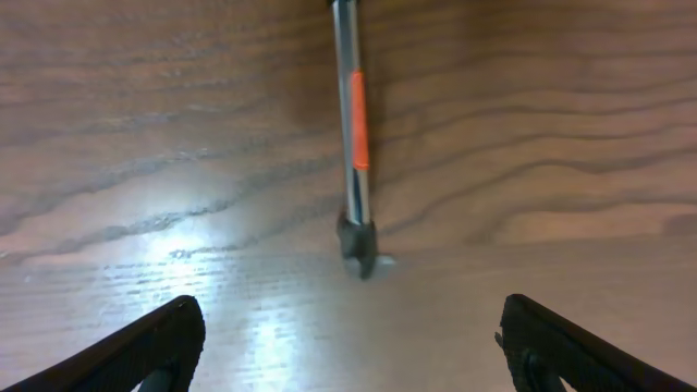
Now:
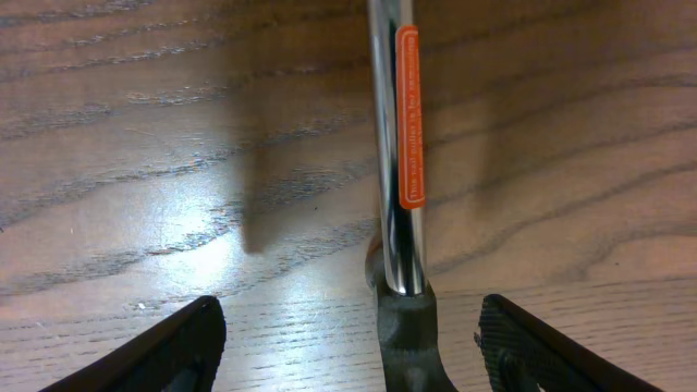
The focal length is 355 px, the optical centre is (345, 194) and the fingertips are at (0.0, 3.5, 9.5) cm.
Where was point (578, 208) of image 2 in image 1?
[477, 189]
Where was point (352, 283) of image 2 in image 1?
[326, 240]
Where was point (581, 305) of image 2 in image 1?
[489, 261]
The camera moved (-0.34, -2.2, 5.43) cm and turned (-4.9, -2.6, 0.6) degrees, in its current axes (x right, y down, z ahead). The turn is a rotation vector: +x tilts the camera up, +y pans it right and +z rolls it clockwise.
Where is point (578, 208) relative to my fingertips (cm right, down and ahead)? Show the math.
Same point in image 1: (477, 189)
Lens distortion: small
Without the rotation = (477, 189) rotated by (4.9, 2.6, -0.6) degrees = (496, 157)
Disparity in x = 496 − 578 = -82 px
Pixels from centre = 496 − 345 = 151 px
Depth = (focal length × move right − pixels from centre × move ahead) ÷ disparity = (355 × (-0.34) − 151 × 5.43) ÷ (-82) = (-120.7 − 819.93) ÷ (-82) = -940.63 ÷ (-82) = 11.5 cm
Right of the camera ≈ 7.7 cm
Down from the camera ≈ 0.5 cm
Offset = (right, down, depth) − fingertips = (7.7, 0.5, 11.5) − (0.0, 3.5, 9.5) = (7.7, -3.0, 2.0) cm
If I closed now, would that point be between the fingertips? no
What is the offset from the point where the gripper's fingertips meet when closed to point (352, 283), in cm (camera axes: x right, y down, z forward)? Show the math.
Same point in image 1: (326, 240)
Lens distortion: small
Without the rotation = (326, 240) rotated by (4.9, 2.6, -0.6) degrees = (343, 209)
Disparity in y = 209 − 283 = -74 px
Pixels from centre = 209 − 194 = 15 px
Depth = (focal length × move down − pixels from centre × move ahead) ÷ disparity = (355 × (-2.2) − 15 × 5.43) ÷ (-74) = (-781 − 81.45) ÷ (-74) = -862.45 ÷ (-74) = 11.7 cm
Right of the camera = (x − centre x) × depth ÷ focal length = (352 − 345) × 11.7 ÷ 355 = 0.2 cm
Down from the camera = (y − centre y) × depth ÷ focal length = (283 − 194) × 11.7 ÷ 355 = 2.9 cm
Offset = (right, down, depth) − fingertips = (0.2, 2.9, 11.7) − (0.0, 3.5, 9.5) = (0.2, -0.6, 2.2) cm
If I closed now, would that point be between the fingertips? no
